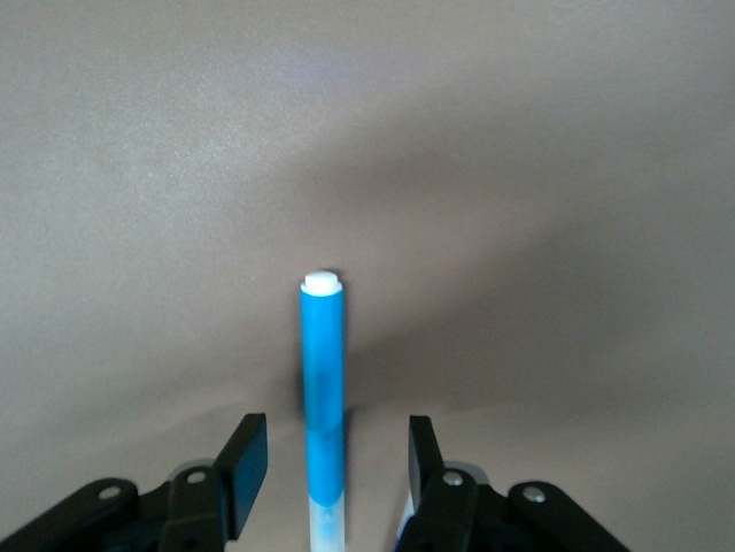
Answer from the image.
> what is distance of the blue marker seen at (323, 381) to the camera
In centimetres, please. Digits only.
17.2
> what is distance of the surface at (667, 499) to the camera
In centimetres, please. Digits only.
20.6
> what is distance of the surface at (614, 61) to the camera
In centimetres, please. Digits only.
15.6
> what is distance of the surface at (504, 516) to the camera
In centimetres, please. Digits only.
10.8
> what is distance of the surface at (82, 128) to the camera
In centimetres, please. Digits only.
15.7
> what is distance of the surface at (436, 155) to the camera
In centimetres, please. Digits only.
16.2
